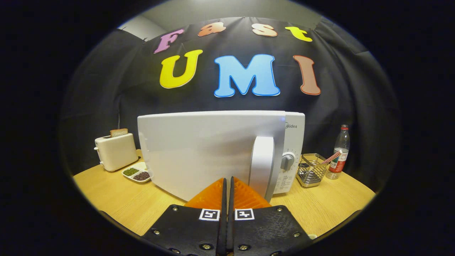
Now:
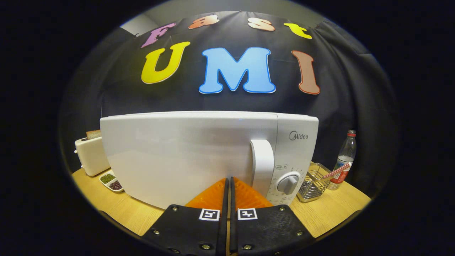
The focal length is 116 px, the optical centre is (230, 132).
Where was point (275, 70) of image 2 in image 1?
[279, 74]
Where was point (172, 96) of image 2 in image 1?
[191, 99]
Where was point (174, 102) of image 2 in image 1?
[193, 104]
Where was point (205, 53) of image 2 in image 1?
[217, 60]
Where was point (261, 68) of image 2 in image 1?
[267, 74]
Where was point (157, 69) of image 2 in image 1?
[174, 75]
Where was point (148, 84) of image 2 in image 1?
[167, 89]
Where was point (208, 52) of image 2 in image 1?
[220, 59]
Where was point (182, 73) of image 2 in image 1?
[198, 79]
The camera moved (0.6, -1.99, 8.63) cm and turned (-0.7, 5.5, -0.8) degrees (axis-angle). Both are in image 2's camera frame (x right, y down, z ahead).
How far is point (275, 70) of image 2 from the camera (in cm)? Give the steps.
In image 1: (279, 74)
Lens distortion: too large to triangulate
Estimated depth ≈ 43.2 cm
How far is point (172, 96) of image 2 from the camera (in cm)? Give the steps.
In image 1: (191, 99)
Lens distortion: too large to triangulate
Estimated depth ≈ 47.3 cm
